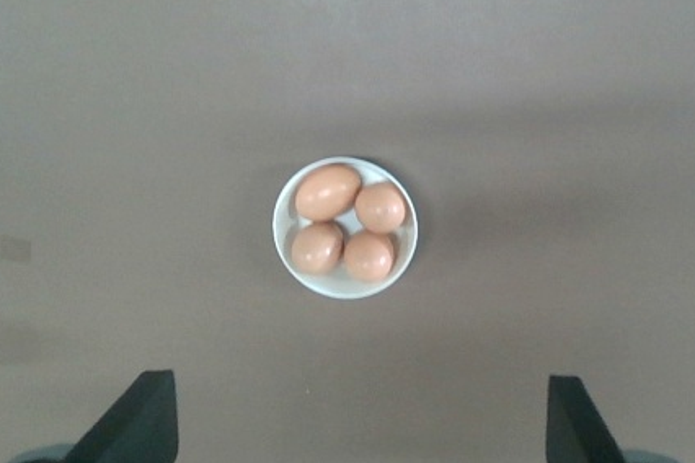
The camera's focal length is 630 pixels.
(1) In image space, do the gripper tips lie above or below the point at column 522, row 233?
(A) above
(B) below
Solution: B
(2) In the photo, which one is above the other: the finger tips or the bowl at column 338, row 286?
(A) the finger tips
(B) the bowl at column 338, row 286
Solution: B
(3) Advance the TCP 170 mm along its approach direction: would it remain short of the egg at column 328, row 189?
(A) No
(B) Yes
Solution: B
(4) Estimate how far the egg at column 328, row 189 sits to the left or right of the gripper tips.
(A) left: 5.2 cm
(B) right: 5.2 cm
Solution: A
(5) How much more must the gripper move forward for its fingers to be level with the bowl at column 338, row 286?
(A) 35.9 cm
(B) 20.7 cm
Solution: A
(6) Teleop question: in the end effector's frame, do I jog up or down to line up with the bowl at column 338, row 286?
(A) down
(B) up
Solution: A
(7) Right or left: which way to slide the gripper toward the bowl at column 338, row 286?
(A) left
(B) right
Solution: A
